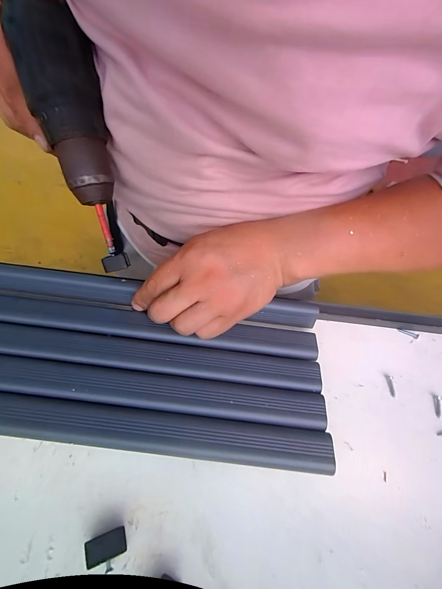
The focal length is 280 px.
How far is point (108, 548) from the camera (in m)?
0.172
